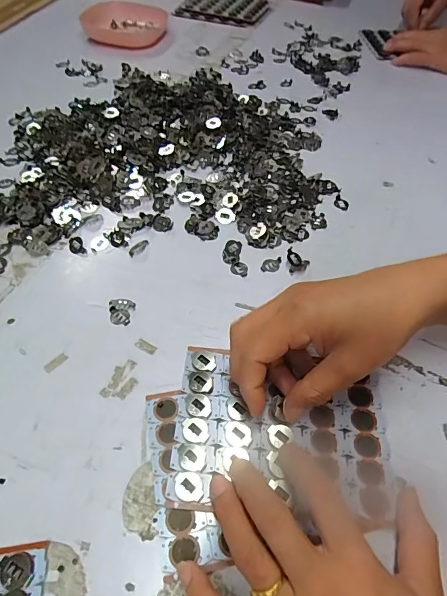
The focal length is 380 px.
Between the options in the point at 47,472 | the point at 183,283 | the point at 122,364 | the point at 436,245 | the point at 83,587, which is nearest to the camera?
the point at 83,587

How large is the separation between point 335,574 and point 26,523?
0.185 m

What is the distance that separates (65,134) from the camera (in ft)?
1.515

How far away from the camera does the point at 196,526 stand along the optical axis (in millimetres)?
235

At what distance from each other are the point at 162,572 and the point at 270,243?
0.285 metres

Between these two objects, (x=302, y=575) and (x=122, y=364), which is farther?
(x=122, y=364)

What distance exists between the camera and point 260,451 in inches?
10.31

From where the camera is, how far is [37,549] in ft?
0.746

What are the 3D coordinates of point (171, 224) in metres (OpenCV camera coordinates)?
(-0.054, -0.077, 0.403)

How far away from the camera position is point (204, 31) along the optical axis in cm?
72.2

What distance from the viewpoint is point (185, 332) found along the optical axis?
1.063 feet

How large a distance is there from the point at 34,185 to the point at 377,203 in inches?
15.04

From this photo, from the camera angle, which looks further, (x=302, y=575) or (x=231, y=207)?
(x=231, y=207)

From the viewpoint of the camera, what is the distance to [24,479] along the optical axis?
9.97 inches

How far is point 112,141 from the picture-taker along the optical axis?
0.452 meters

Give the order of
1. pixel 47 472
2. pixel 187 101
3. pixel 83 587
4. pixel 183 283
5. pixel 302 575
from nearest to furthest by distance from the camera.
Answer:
pixel 302 575 → pixel 83 587 → pixel 47 472 → pixel 183 283 → pixel 187 101

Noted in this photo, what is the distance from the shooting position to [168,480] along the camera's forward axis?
0.817 feet

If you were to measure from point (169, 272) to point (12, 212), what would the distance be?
0.183 metres

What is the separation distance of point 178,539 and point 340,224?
1.074ft

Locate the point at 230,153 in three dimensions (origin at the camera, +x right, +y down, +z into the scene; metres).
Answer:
(0.009, -0.176, 0.474)

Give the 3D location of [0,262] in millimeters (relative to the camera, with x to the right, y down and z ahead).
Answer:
(-211, -33, 367)

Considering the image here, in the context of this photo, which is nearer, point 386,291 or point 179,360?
point 386,291

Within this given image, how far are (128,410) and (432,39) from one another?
74.4cm
